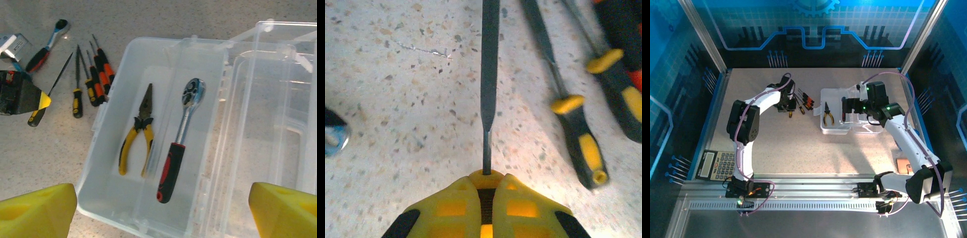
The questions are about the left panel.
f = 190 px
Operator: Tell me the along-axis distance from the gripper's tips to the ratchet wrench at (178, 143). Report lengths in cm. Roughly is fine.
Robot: 12
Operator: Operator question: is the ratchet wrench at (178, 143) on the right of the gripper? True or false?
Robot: True
